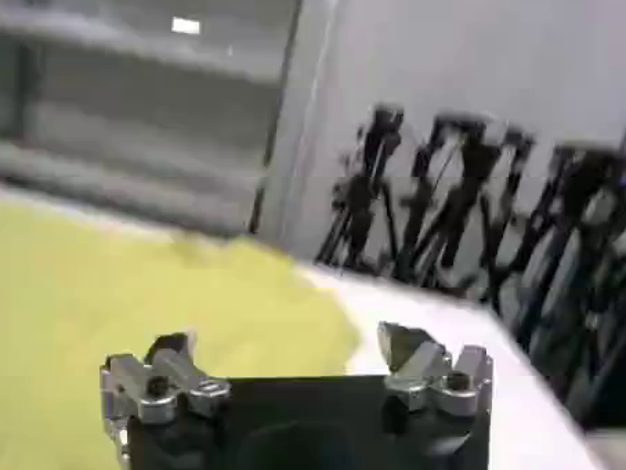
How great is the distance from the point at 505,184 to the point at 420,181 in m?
0.267

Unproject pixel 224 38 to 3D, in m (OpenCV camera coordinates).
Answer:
(-0.274, -0.605, 1.396)

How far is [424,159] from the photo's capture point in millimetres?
1229

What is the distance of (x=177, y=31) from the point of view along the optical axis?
1.403 metres

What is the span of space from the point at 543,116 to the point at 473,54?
0.315 meters

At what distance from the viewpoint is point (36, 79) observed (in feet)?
4.814

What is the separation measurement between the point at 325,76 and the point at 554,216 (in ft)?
2.701

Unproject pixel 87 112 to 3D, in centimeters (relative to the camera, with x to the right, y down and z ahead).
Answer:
(-76.2, -41.3, 149.7)

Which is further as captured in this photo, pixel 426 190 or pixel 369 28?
pixel 369 28

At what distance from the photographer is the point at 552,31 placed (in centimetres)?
149.8

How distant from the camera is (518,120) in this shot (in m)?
1.558

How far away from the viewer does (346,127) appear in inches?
62.86

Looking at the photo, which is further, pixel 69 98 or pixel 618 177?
pixel 69 98

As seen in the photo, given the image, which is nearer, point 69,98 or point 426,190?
point 426,190

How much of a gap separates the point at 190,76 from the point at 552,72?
3.828 ft

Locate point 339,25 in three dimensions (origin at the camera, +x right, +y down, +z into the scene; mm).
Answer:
(83, -678, 1499)

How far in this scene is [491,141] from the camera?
1272 mm

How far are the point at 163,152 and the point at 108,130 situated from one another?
20.3cm

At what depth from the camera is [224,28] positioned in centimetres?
138.5

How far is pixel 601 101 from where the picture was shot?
1.539m

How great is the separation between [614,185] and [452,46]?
2.201 feet
